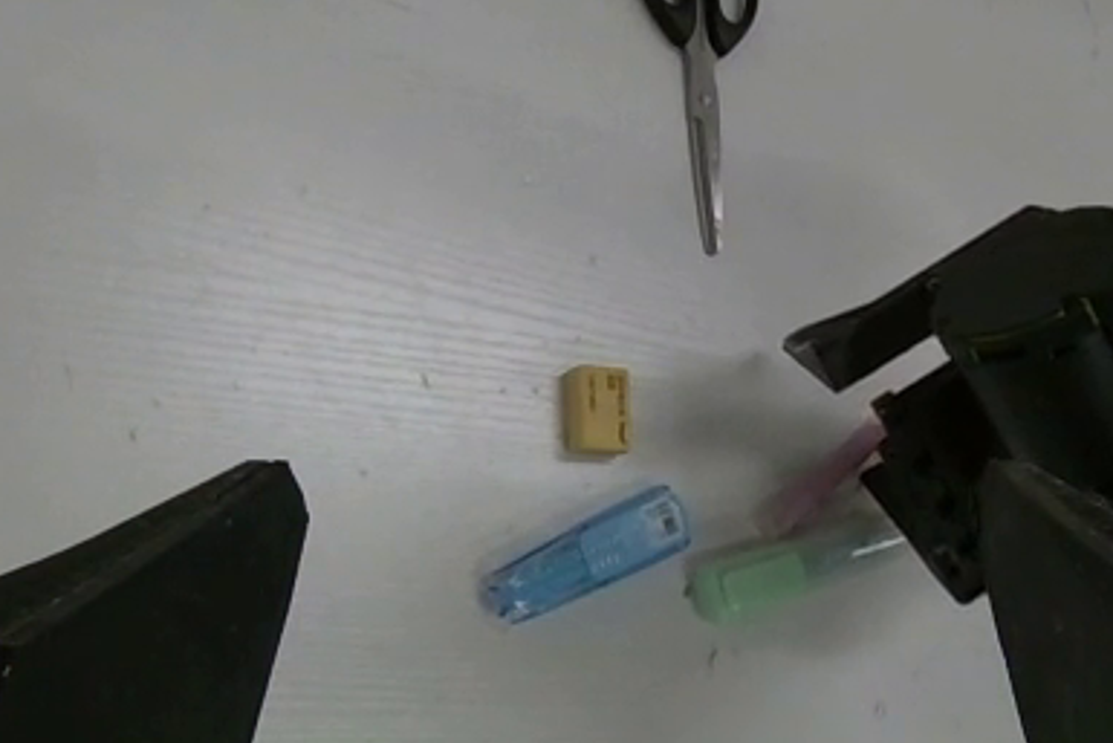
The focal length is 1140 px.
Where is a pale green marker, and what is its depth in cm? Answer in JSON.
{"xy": [735, 588], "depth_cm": 43.8}
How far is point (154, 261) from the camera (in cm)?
36.0
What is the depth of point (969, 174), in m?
0.60
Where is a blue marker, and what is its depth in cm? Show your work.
Pixel: (646, 530)
Edges: (489, 607), (683, 510)
Span in pixels = √((683 − 489)² + (607 − 510)²) = 217 px
Physical span ≈ 8.3 cm
Distance from the camera = focal length × physical span / span in pixels = 1140 × 8.3 / 217 = 43.6 cm
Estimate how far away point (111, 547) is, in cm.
11.0
